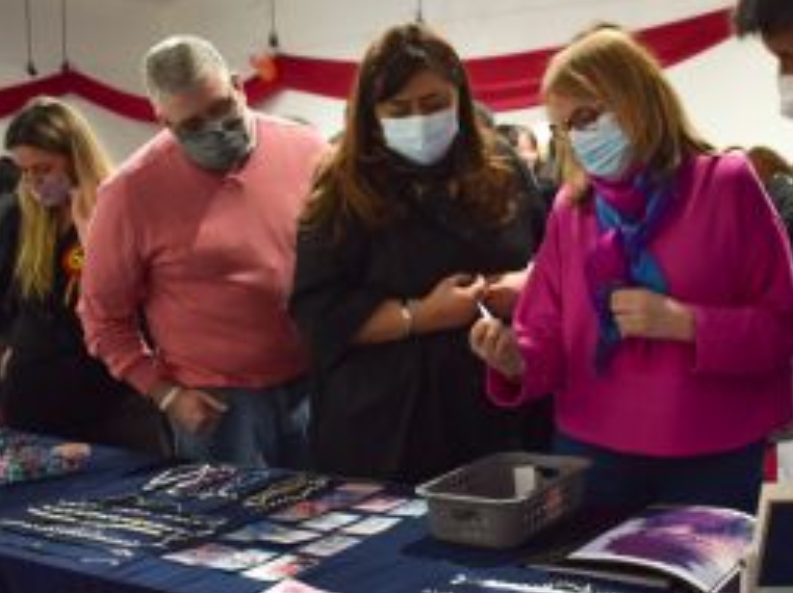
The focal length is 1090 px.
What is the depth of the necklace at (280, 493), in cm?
190.2
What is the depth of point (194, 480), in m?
2.01
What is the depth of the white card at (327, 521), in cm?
172.4
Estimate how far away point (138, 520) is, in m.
1.77
